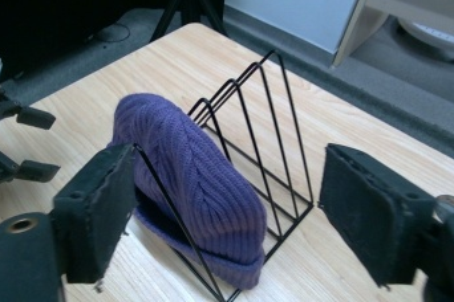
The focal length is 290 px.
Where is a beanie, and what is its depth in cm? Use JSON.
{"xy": [195, 176], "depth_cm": 19.6}
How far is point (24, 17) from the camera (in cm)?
121.0
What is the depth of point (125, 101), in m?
0.240
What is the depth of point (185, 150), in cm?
19.4
